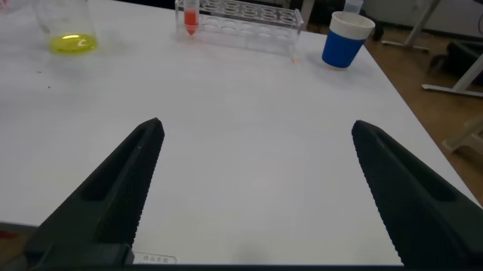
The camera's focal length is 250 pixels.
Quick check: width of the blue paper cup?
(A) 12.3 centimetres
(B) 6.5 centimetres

B

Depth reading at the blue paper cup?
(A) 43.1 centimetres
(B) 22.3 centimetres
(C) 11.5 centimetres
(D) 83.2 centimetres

A

